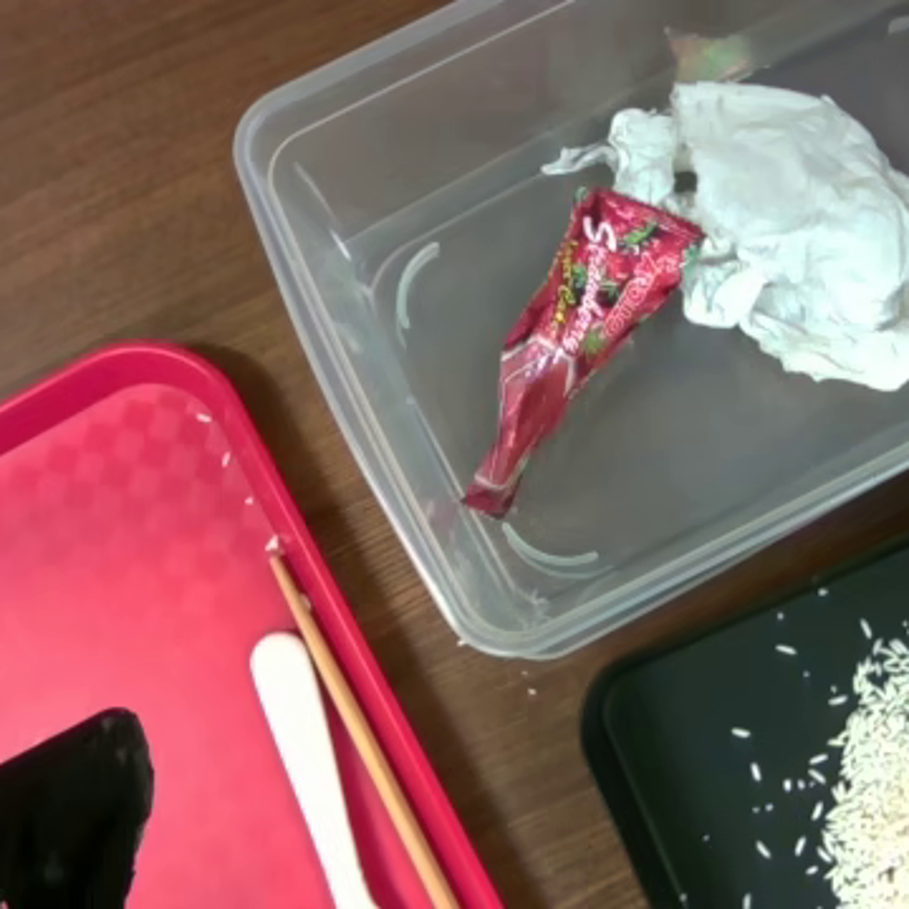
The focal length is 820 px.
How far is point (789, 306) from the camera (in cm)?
30.1
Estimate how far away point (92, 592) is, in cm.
32.4
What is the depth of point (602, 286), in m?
0.32
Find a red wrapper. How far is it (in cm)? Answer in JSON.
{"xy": [612, 281], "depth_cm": 31.7}
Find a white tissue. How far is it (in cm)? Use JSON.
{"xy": [831, 268], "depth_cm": 27.5}
